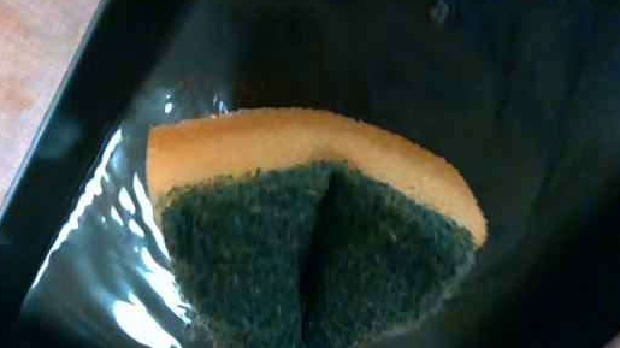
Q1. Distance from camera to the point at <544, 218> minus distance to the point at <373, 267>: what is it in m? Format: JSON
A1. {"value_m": 0.095}

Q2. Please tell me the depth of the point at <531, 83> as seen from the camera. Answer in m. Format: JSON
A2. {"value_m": 0.144}

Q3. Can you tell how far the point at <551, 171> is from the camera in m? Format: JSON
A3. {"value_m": 0.156}

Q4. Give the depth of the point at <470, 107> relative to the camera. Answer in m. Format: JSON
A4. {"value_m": 0.144}

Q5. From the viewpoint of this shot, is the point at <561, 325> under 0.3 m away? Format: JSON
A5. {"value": true}

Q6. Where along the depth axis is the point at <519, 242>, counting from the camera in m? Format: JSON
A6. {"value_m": 0.165}

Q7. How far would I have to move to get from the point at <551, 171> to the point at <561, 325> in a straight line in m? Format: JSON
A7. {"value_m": 0.059}

